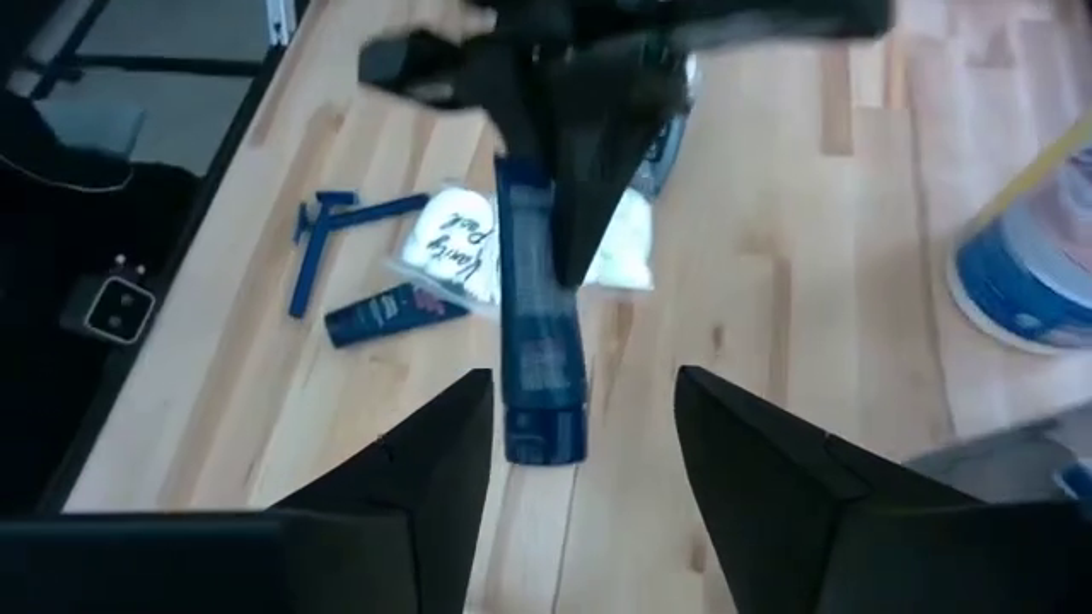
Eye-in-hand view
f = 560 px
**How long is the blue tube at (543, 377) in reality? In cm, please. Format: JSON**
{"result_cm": 10.2}

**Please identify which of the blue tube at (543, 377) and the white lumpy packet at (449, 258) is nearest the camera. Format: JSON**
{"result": "blue tube"}

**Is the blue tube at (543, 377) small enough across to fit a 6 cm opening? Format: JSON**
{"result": true}

